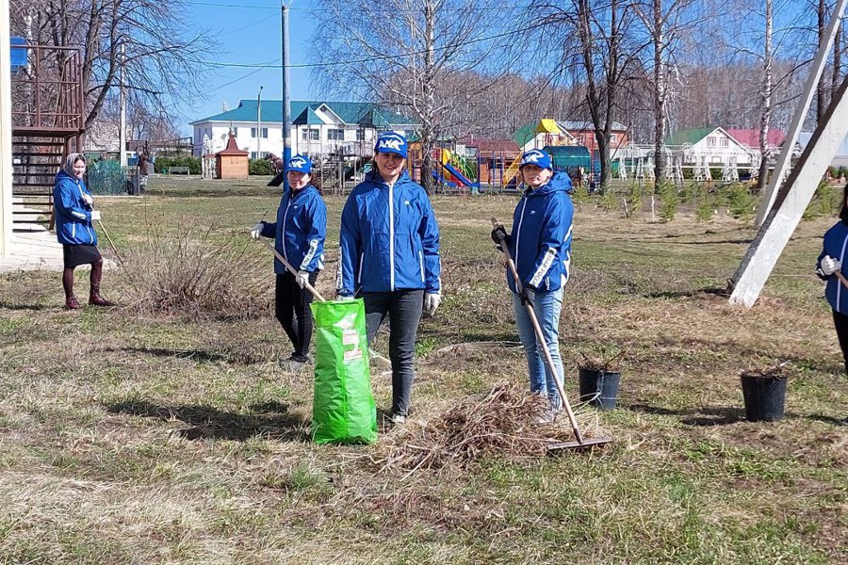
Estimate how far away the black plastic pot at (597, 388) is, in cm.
602.7
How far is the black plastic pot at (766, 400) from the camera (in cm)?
578.1
